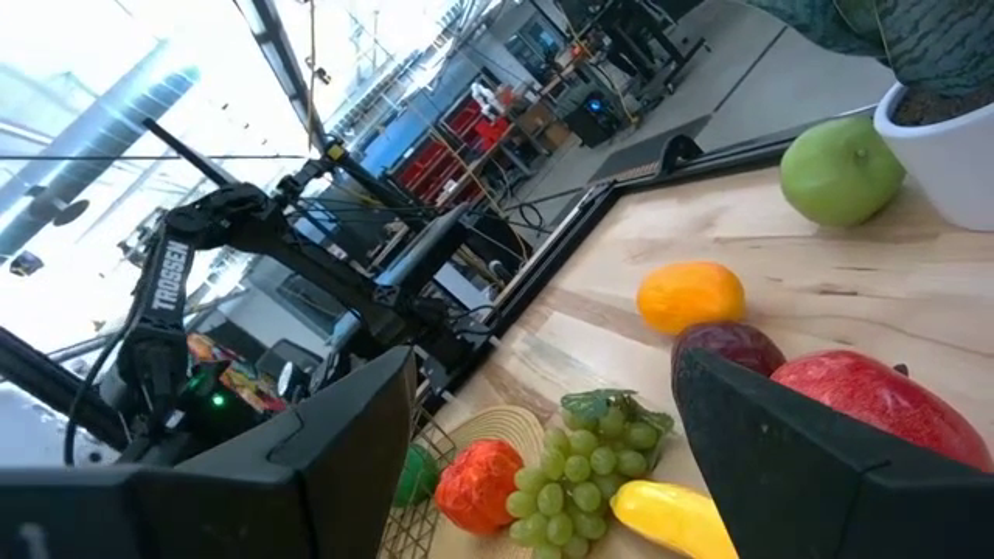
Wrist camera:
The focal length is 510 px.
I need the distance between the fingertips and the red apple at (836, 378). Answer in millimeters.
Right now, the red apple at (836, 378) is 147 millimeters from the gripper tips.
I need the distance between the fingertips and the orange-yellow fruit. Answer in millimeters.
Right now, the orange-yellow fruit is 289 millimeters from the gripper tips.
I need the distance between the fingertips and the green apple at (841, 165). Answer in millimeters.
Right now, the green apple at (841, 165) is 319 millimeters from the gripper tips.
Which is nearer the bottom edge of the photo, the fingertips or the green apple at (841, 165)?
The fingertips are closer to the bottom edge than the green apple at (841, 165).
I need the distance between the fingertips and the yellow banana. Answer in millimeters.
Right now, the yellow banana is 202 millimeters from the gripper tips.
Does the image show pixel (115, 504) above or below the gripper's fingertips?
Pixel (115, 504) appears below the gripper's fingertips in the image.
